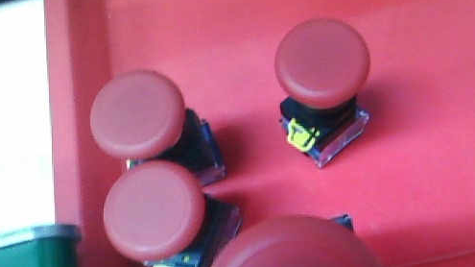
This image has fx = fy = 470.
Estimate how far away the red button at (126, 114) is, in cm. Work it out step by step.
Actual size ~ 3.8 cm
Edge pixels: (91, 114), (184, 114)
Size in the image = 184 - 91 = 93 px
Depth = focal length * actual size / size in the image = 470 * 3.8 / 93 = 19.2 cm
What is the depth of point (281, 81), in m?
0.190
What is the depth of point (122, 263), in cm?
24.2
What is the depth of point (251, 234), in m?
0.090
